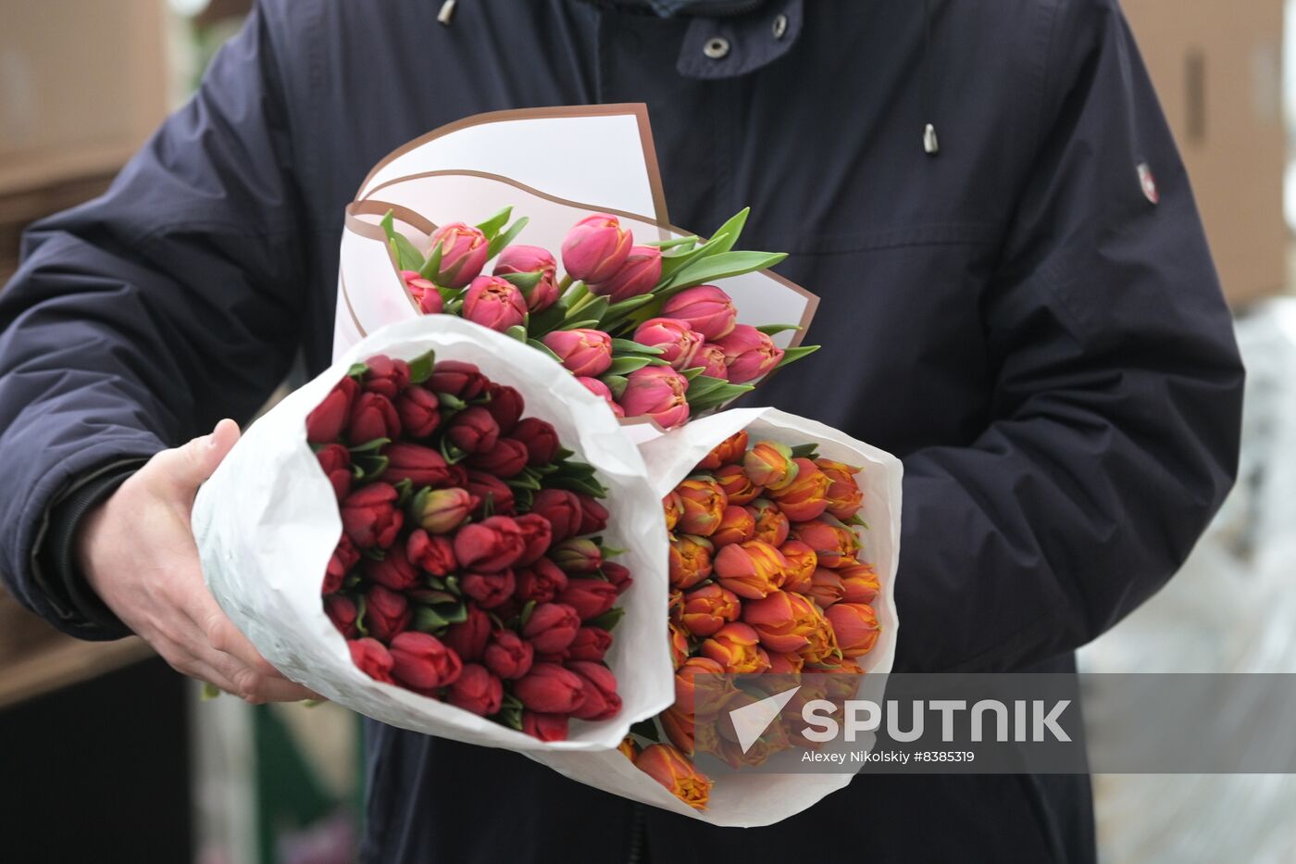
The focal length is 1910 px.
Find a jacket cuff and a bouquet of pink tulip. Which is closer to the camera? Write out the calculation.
Jacket cuff: at (65, 553), depth ≈ 123.2 cm
Bouquet of pink tulip: at (608, 309), depth ≈ 109.9 cm
Comparison: 109.9 < 123.2
Closer to the camera: bouquet of pink tulip
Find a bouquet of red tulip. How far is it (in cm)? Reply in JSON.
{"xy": [447, 544], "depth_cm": 95.5}
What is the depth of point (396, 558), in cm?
96.0
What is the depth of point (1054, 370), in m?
1.410
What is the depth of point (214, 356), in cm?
146.1
